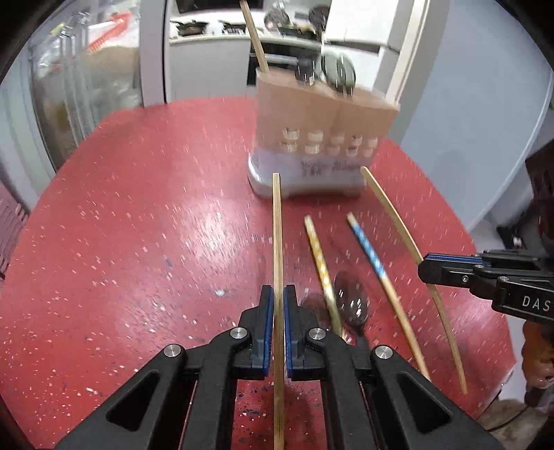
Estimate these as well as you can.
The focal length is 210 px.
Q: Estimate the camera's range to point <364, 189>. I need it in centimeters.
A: About 28.4 cm
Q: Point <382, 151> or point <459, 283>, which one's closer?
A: Point <459, 283>
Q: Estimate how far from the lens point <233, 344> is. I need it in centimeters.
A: About 7.2 cm
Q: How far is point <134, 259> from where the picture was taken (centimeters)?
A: About 17.0 cm
